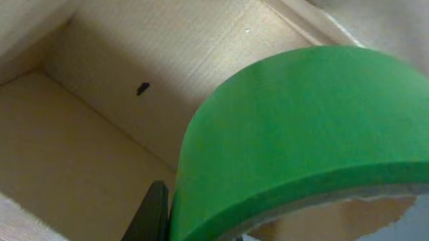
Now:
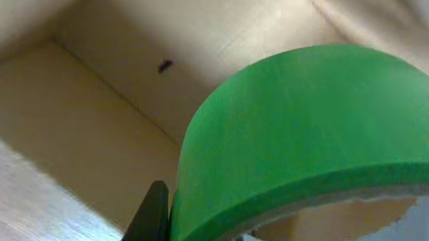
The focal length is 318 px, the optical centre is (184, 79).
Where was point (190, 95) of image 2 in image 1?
[169, 114]
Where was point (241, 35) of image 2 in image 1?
[213, 54]
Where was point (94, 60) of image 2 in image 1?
[76, 84]
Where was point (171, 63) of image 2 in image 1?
[148, 86]
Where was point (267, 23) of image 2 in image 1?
[238, 42]
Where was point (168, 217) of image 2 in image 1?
on the gripper
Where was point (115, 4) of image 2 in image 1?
[92, 30]
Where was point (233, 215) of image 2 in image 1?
on the gripper
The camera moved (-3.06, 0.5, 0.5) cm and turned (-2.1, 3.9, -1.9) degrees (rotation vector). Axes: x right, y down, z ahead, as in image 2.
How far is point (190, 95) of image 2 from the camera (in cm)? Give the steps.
In image 1: (169, 114)
Lens distortion: small
Corrected for the turn = (169, 114) rotated by (2.1, -3.9, 1.9) degrees = (146, 102)
Shift in x = 146 - 190 = -44 px
Pixels from centre = 146 - 184 = -38 px
Depth = (focal length * move right - pixels from centre * move ahead) / shift = (318 * (-3.06) - (-38) * 0.5) / (-44) = (-973.08 - (-19)) / (-44) = -954.08 / (-44) = 21.7 cm
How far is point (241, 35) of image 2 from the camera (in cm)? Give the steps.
In image 1: (213, 54)
Lens distortion: small
Corrected for the turn = (213, 54) rotated by (2.1, -3.9, 1.9) degrees = (192, 43)
Shift in x = 192 - 241 = -49 px
Pixels from centre = 192 - 184 = 8 px
Depth = (focal length * move right - pixels from centre * move ahead) / shift = (318 * (-3.06) - 8 * 0.5) / (-49) = (-973.08 - 4) / (-49) = -977.08 / (-49) = 19.9 cm
